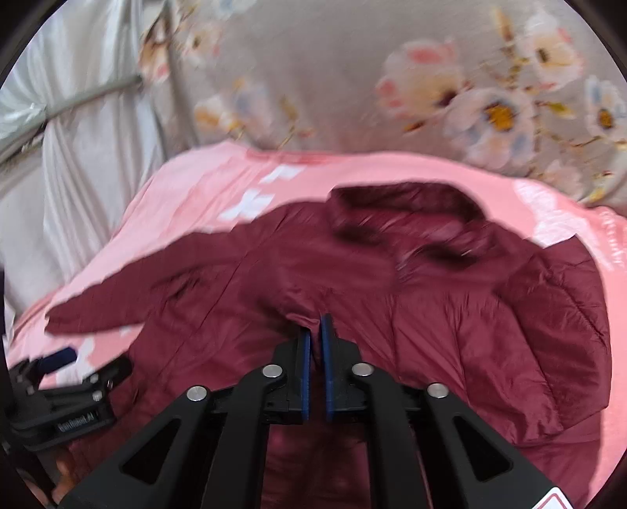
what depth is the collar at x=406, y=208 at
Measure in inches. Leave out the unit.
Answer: 13.3
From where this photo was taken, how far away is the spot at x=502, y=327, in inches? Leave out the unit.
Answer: 6.5
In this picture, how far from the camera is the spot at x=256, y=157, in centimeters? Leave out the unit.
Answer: 62.8
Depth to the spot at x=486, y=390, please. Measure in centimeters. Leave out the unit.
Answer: 13.0
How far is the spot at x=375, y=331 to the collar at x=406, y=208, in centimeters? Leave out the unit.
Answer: 21.5
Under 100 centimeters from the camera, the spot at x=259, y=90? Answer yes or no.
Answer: yes
